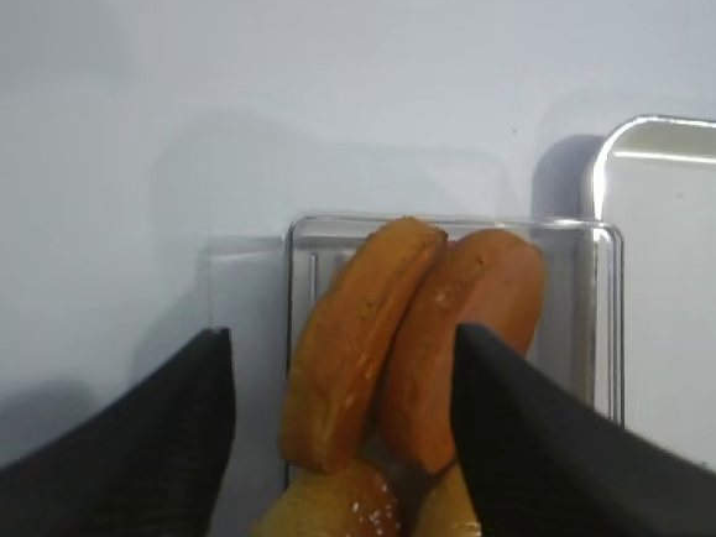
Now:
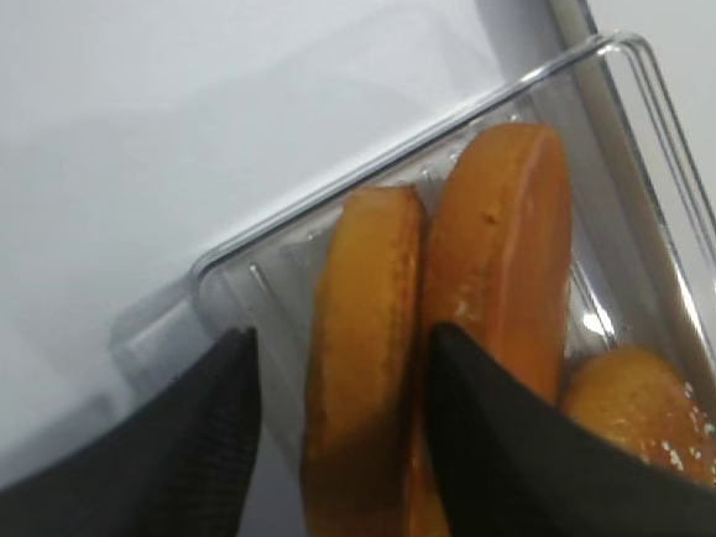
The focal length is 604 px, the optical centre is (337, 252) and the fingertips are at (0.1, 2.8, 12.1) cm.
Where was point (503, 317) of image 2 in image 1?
[462, 316]
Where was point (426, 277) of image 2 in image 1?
[429, 275]
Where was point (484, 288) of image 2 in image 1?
[459, 292]
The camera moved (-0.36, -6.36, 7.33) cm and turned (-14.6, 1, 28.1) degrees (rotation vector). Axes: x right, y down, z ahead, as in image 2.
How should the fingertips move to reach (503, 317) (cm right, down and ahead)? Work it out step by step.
Same point in image 1: (462, 316)
Lens distortion: small
Without the rotation = (462, 316) rotated by (14.6, -1, -28.1) degrees = (432, 102)
Shift in y = 102 − 317 = -215 px
Pixels from centre = 102 − 252 = -150 px
Depth = (focal length × move down − pixels from centre × move ahead) / shift = (604 × (-6.36) − (-150) × 7.33) / (-215) = (-3841.44 − (-1099.5)) / (-215) = -2741.94 / (-215) = 12.8 cm
Right of the camera = (x − centre x) × depth / focal length = (503 − 337) × 12.8 / 604 = 3.5 cm
Down from the camera = (y − centre y) × depth / focal length = (317 − 252) × 12.8 / 604 = 1.4 cm
Offset = (right, down, depth) − fingertips = (3.5, 1.4, 12.8) − (0.1, 2.8, 12.1) = (3.4, -1.4, 0.7) cm
Would the fingertips close on that exact spot? maybe
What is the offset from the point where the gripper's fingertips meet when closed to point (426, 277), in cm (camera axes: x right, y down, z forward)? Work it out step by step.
Same point in image 1: (429, 275)
Lens distortion: small
Without the rotation = (429, 275) rotated by (14.6, -1, -28.1) degrees = (383, 80)
Shift in y = 80 − 277 = -197 px
Pixels from centre = 80 − 252 = -172 px
Depth = (focal length × move down − pixels from centre × move ahead) / shift = (604 × (-6.36) − (-172) × 7.33) / (-197) = (-3841.44 − (-1260.76)) / (-197) = -2580.68 / (-197) = 13.1 cm
Right of the camera = (x − centre x) × depth / focal length = (426 − 337) × 13.1 / 604 = 1.9 cm
Down from the camera = (y − centre y) × depth / focal length = (277 − 252) × 13.1 / 604 = 0.5 cm
Offset = (right, down, depth) − fingertips = (1.9, 0.5, 13.1) − (0.1, 2.8, 12.1) = (1.8, -2.3, 1.0) cm
Would the fingertips close on that exact spot? no
